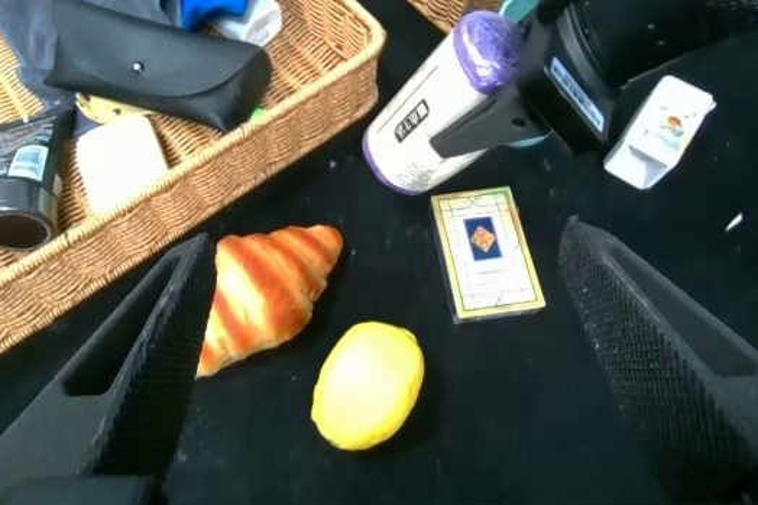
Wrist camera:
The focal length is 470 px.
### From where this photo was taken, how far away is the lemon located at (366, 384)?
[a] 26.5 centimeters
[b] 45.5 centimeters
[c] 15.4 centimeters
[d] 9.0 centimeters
[a]

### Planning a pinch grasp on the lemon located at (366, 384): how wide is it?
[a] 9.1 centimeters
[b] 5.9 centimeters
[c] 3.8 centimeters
[b]

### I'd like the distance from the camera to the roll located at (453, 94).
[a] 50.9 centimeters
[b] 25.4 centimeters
[b]

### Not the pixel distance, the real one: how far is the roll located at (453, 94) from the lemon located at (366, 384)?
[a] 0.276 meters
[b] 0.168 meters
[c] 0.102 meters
[b]

